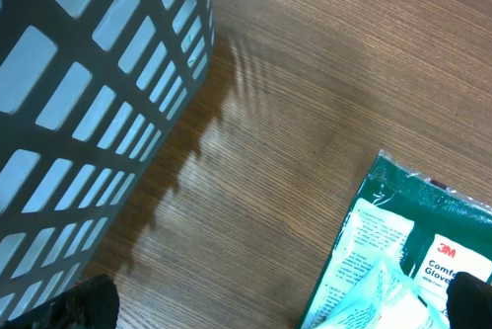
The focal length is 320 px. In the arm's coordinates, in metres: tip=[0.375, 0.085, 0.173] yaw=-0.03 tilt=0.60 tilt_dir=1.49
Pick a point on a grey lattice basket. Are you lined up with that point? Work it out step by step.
Grey lattice basket: pixel (88, 67)
Where the gripper would land if lowered straight down: (276, 247)
Error right in the image: about -0.074 m
Error up in the image: about 0.077 m
Image right, in the arm's axes = (cos(yaw), sin(yaw)) = (cos(-0.03), sin(-0.03)) = (1.000, -0.030)
Image up, in the arm's axes = (-sin(yaw), cos(yaw)) = (0.030, 1.000)
Move = error right * image right + error up * image up = -0.074 * (1.000, -0.030) + 0.077 * (0.030, 1.000) = (-0.072, 0.079) m
Target = tip + move = (0.375, 0.085) + (-0.072, 0.079) = (0.303, 0.164) m
Distance to move = sqrt((-0.072)^2 + 0.079^2) = 0.107 m
Lined up (within 0.02 m)? 0.107 >= 0.02, so no
